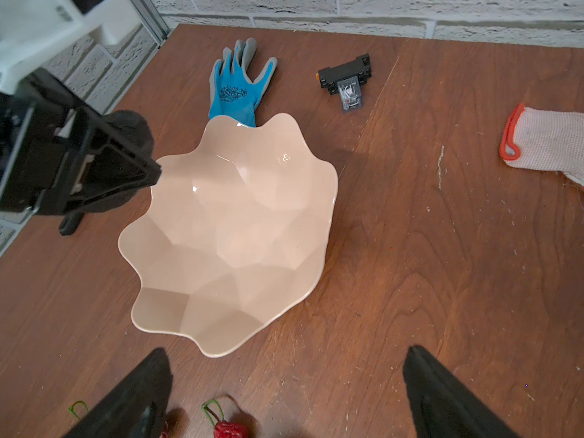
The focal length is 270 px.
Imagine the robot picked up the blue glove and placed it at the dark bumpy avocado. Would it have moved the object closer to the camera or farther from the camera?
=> closer
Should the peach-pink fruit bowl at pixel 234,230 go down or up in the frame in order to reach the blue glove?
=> up
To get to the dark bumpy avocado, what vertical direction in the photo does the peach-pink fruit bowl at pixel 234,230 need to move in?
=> up
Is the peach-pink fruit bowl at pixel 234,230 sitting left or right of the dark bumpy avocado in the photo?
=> right
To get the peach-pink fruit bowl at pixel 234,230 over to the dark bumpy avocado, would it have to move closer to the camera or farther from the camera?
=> closer
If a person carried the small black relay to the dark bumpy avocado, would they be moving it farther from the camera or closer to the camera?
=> closer
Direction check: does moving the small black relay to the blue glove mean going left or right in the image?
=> left
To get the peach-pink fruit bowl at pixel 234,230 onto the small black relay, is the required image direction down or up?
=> up
